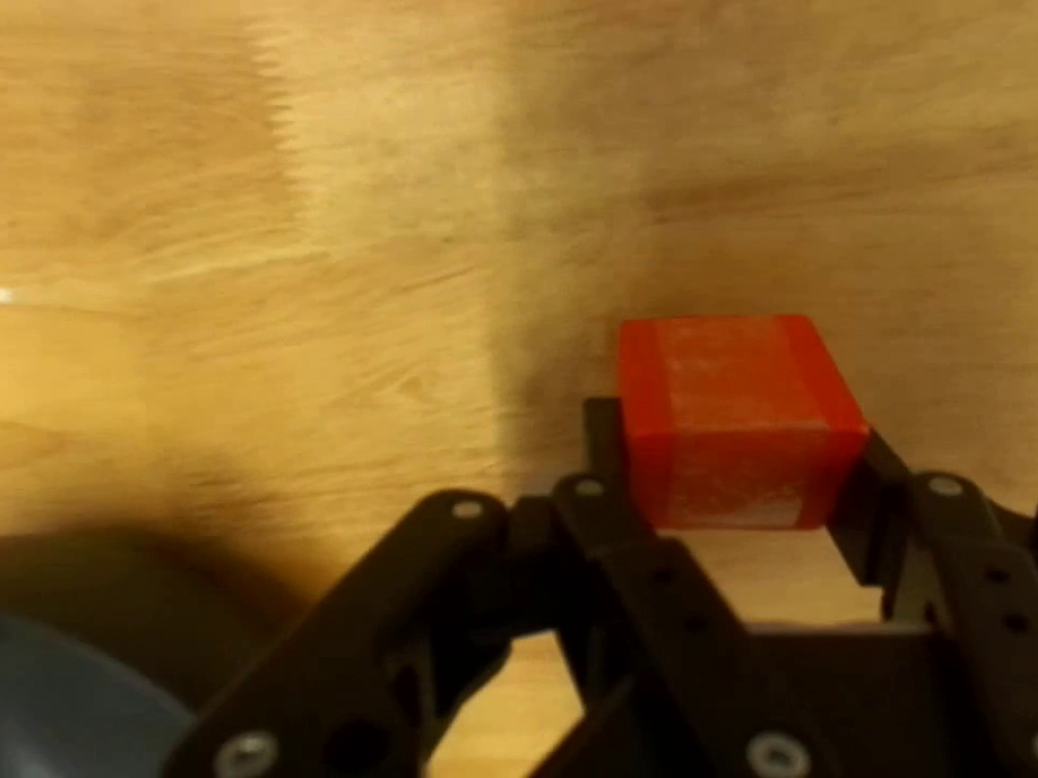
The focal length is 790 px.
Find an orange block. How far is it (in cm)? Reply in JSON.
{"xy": [741, 373], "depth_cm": 14.8}
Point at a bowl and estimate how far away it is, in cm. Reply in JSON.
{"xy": [15, 692], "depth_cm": 24.5}
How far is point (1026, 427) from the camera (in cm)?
18.6
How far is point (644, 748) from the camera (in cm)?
8.0
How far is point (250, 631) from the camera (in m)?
0.196
